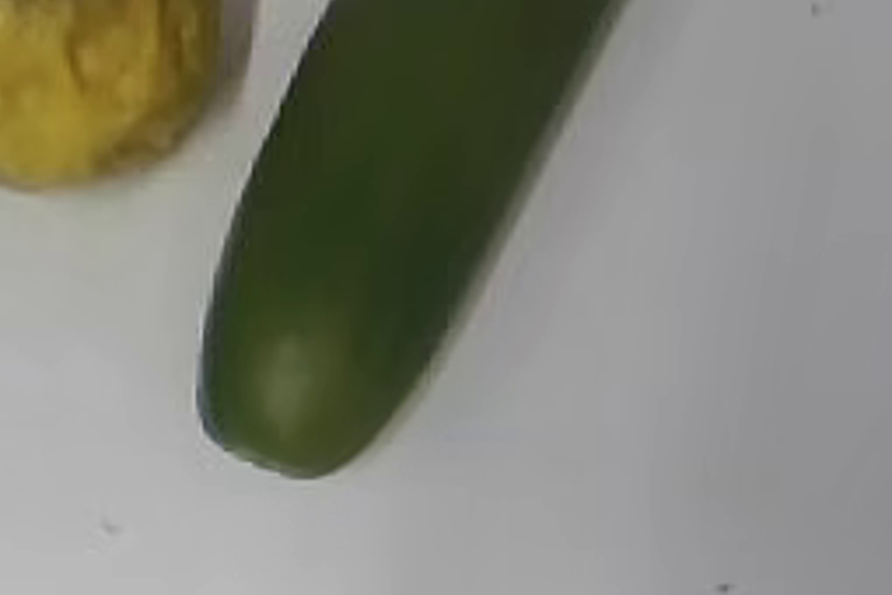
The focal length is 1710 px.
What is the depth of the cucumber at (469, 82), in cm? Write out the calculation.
Actual size ~ 4.6 cm
Edges: (327, 8), (550, 125)
Apparent size = sqrt((550 - 327)**2 + (125 - 8)**2) = 252 px
Distance from the camera = focal length * actual size / apparent size = 1710 * 4.6 / 252 = 31.2 cm
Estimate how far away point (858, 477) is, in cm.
30.9
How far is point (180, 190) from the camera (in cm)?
35.0
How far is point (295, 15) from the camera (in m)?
0.35
